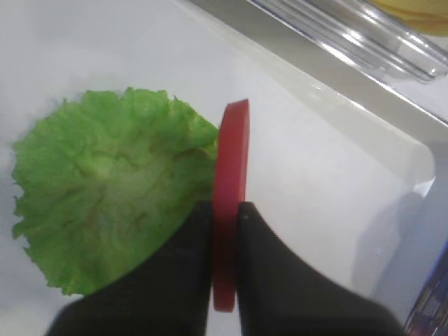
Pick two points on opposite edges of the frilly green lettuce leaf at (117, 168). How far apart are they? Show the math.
Physical size ≈ 11.0 cm
Opposite edges: (28, 240), (193, 109)
Size in the image = sqrt((193 - 28)^2 + (240 - 109)^2) = 211 px
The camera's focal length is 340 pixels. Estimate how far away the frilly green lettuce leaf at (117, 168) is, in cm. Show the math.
Depth = focal length * physical size / size in the image = 340 * 11.0 / 211 = 17.7 cm
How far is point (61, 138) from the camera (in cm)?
17.9
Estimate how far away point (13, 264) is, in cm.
19.5
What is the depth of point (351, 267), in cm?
22.6
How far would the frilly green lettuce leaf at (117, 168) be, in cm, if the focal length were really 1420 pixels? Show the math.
Depth = focal length * physical size / size in the image = 1420 * 11.0 / 211 = 74.0 cm
